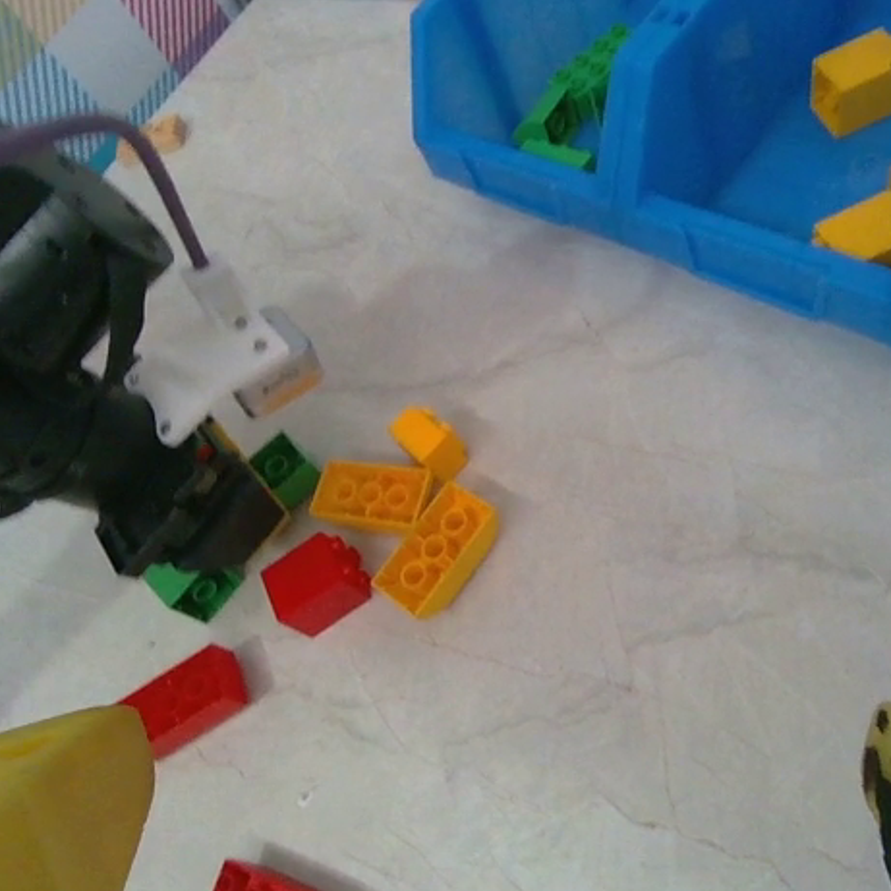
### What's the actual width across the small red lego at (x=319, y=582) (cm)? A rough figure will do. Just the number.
5

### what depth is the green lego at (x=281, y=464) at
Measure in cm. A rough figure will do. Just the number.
42

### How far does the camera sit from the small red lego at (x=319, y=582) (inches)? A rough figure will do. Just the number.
14

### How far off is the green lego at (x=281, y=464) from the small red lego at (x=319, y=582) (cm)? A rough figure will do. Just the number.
8

